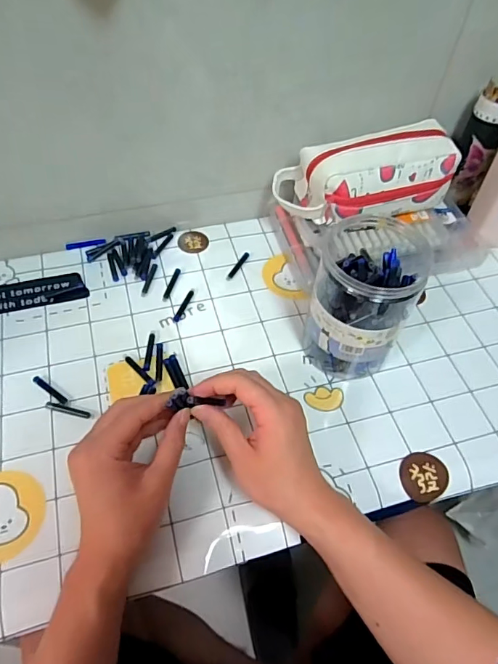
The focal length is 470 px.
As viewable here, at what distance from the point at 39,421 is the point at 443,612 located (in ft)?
1.299

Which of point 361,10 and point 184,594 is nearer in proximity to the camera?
point 361,10

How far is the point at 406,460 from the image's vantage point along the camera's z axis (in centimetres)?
46.7

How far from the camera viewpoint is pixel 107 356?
20.47 inches

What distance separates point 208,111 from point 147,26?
115 mm

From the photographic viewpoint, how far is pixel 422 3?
0.507m

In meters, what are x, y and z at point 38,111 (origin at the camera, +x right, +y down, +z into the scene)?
(-0.218, -0.227, 0.484)

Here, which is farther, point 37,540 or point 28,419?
point 28,419

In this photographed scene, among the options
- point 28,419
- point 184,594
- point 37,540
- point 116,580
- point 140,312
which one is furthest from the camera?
point 184,594

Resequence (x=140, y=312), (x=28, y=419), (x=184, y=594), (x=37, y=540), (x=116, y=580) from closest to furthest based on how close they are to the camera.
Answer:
(x=116, y=580), (x=37, y=540), (x=28, y=419), (x=140, y=312), (x=184, y=594)

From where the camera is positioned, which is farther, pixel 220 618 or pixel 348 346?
pixel 220 618

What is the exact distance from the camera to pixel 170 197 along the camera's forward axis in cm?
63.8

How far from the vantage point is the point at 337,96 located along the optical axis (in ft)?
1.858

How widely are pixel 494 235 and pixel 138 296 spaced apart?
481 mm

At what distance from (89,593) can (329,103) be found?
1.847 ft

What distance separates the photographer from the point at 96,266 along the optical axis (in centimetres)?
60.0

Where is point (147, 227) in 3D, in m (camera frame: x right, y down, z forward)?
(-0.141, -0.145, 0.646)

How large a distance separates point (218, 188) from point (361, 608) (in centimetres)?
51.7

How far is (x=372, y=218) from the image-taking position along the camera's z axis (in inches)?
22.23

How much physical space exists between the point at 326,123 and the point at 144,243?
0.911 ft

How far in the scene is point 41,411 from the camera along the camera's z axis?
476 millimetres

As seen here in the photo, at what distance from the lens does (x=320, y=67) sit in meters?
0.530

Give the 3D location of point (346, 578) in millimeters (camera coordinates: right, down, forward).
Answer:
(79, 199, 379)
